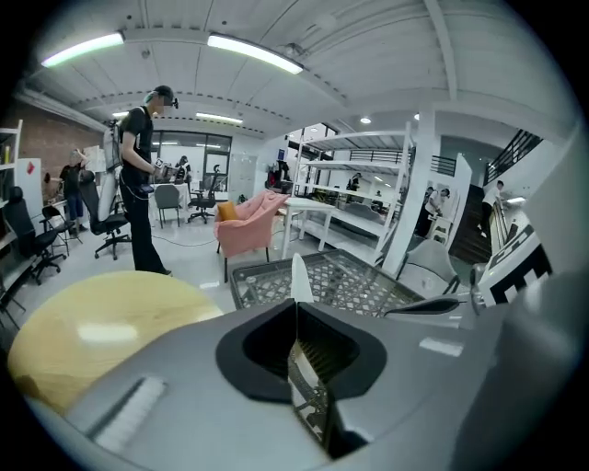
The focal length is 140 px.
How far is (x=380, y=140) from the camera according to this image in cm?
155.6

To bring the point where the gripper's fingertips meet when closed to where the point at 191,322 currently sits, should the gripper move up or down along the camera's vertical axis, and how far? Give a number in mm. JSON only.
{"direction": "down", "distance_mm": 123}

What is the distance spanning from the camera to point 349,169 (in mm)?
2449

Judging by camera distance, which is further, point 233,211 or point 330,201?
point 330,201

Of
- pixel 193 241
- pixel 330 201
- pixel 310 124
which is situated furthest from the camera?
pixel 330 201

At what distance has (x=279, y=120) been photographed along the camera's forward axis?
11.342 ft

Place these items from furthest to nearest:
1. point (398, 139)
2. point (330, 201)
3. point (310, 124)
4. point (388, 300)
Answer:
1. point (330, 201)
2. point (310, 124)
3. point (398, 139)
4. point (388, 300)

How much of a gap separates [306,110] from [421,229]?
4.566 meters

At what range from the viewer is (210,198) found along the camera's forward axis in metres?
2.683

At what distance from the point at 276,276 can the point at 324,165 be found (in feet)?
7.991

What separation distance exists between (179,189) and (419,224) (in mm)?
5962

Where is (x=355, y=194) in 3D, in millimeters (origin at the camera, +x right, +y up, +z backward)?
(889, 546, -1818)

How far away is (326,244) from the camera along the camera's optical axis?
254.5 cm

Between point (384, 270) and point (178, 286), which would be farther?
point (384, 270)

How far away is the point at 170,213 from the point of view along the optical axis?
2.653 m

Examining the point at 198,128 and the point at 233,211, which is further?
the point at 198,128

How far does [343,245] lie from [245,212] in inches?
62.62

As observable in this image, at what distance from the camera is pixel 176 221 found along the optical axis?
8.213 feet

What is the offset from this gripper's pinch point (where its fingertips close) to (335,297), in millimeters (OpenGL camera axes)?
(141, -171, -335)

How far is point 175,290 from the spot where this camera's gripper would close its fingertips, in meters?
0.343

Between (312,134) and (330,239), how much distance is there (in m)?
6.906

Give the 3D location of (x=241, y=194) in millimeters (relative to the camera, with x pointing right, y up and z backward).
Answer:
(-1989, 1514, -5137)

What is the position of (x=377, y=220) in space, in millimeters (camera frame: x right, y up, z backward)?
(1510, 229, -2229)

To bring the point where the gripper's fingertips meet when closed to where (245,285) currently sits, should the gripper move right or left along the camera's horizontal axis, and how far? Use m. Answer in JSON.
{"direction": "left", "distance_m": 0.163}

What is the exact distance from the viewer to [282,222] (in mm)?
3579

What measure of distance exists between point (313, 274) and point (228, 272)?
47.99 inches

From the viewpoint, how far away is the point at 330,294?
45.5 centimetres
